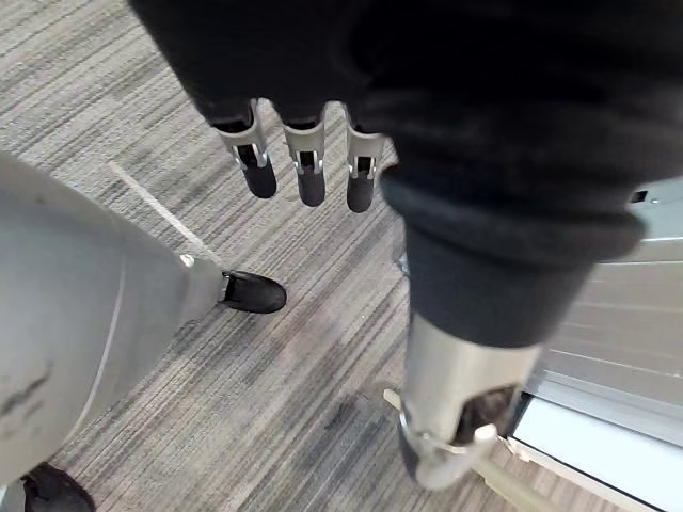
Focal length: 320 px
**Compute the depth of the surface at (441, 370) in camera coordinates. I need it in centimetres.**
7.5 centimetres

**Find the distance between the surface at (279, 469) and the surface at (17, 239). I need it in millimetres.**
621 millimetres

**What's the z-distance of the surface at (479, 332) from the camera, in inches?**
2.5 inches

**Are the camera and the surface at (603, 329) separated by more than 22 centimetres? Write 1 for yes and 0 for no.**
1

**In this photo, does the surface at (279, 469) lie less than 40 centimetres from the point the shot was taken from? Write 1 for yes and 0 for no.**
0

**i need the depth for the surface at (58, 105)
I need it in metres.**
0.491 metres

